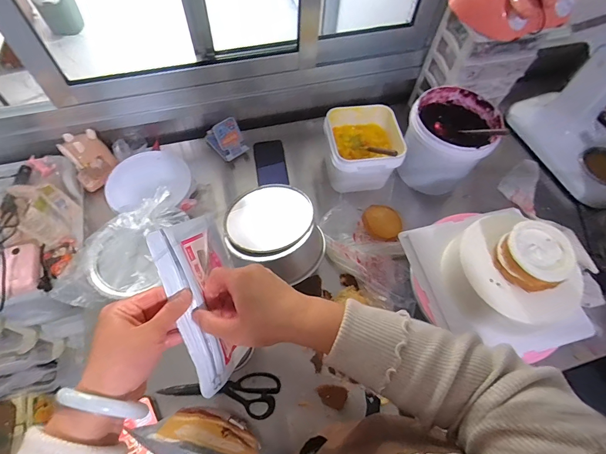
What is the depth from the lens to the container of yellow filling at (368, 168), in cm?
85.5
